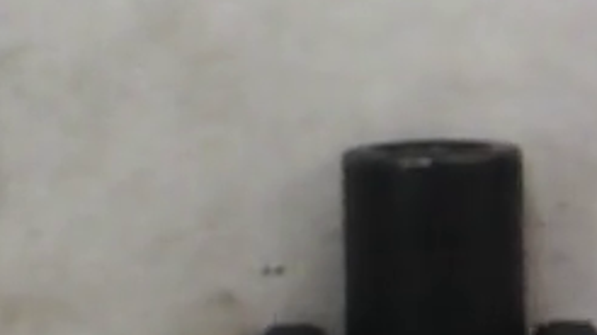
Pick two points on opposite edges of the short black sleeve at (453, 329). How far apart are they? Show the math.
Actual size ≈ 1.8 cm
Endpoints: (344, 331), (529, 329)
Apparent size = √((529 − 344)² + (331 − 329)²) = 185 px
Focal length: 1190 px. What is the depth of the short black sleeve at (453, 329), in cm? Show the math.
Distance = focal length × actual size / apparent size = 1190 × 1.8 / 185 = 11.6 cm
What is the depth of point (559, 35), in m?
0.13
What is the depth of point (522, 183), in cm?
12.6
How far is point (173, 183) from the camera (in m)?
0.12
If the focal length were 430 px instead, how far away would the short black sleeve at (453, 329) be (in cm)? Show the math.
Distance = focal length × actual size / apparent size = 430 × 1.8 / 185 = 4.2 cm
